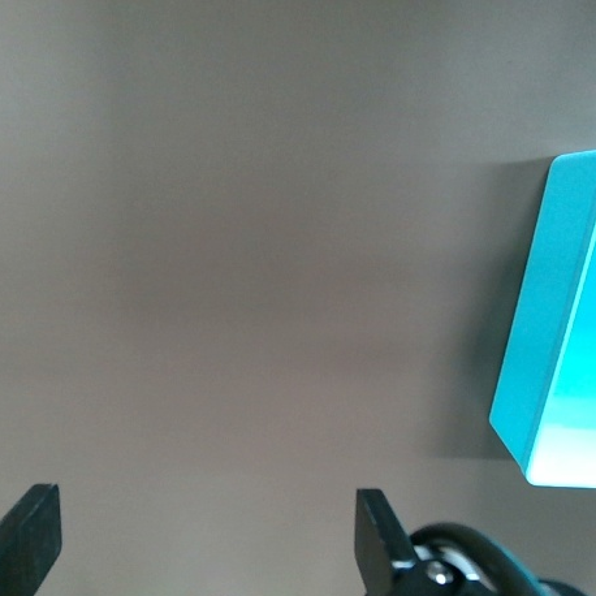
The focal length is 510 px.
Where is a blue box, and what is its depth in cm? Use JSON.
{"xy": [575, 400], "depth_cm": 57.3}
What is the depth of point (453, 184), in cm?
49.7
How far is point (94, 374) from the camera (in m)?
0.551
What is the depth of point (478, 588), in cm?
10.4
